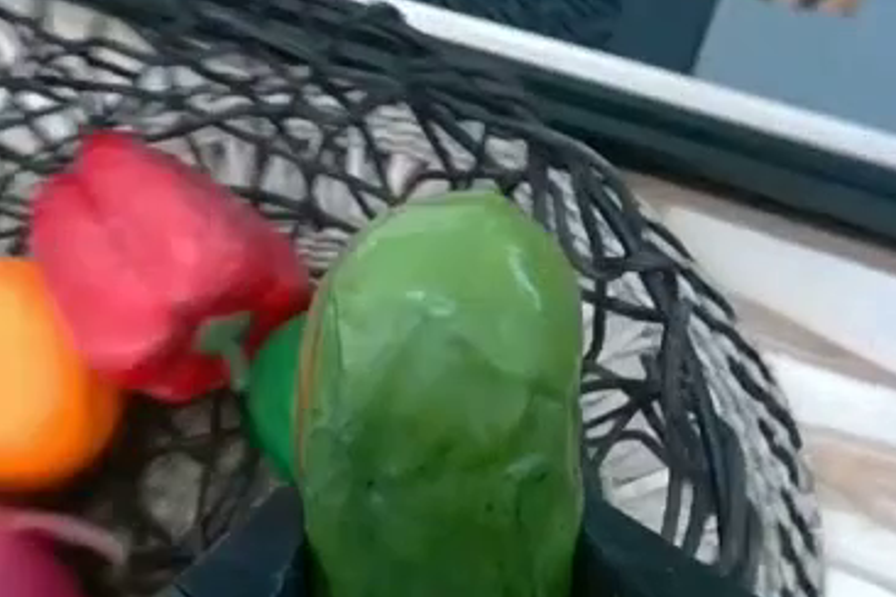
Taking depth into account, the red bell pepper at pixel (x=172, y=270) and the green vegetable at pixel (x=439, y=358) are 16.4 centimetres apart.
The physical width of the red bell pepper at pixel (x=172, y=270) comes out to 8.3 centimetres.
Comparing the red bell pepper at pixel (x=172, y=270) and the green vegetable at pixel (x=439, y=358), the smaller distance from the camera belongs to the green vegetable.
